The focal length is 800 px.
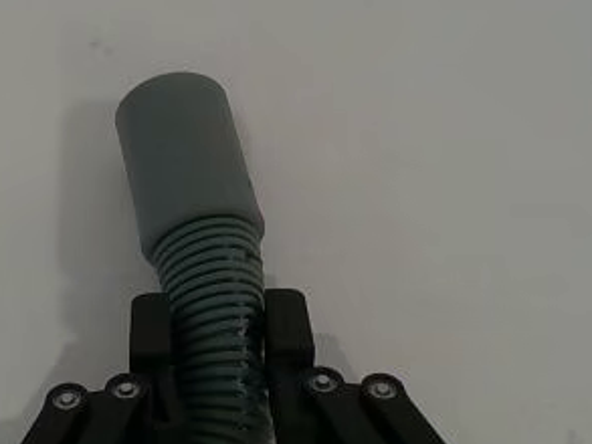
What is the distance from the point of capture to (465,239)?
7.58 inches

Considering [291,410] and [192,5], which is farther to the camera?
[192,5]

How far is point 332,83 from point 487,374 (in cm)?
8.2

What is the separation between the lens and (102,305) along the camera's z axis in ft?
0.58

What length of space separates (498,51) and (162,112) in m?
0.09

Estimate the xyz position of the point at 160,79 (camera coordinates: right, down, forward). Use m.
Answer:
(-0.032, -0.034, 0.185)

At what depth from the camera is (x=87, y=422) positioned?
0.14 meters

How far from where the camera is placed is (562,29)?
222 millimetres

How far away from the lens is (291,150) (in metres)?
0.20

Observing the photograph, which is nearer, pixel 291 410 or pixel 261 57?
pixel 291 410

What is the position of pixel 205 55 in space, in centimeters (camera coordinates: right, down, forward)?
(-2.4, -4.3, 20.7)

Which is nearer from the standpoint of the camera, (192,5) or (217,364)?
(217,364)

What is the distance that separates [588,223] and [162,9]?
0.12 metres

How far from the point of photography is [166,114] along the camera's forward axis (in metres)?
0.18

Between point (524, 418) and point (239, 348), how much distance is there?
6.3 cm

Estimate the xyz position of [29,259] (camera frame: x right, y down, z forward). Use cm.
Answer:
(-6.3, 0.9, 18.0)

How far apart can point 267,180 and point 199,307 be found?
0.142 feet

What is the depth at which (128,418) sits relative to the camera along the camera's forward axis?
143 millimetres

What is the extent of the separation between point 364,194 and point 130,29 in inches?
2.99

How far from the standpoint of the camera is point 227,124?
0.18 metres

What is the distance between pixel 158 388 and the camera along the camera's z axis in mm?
153
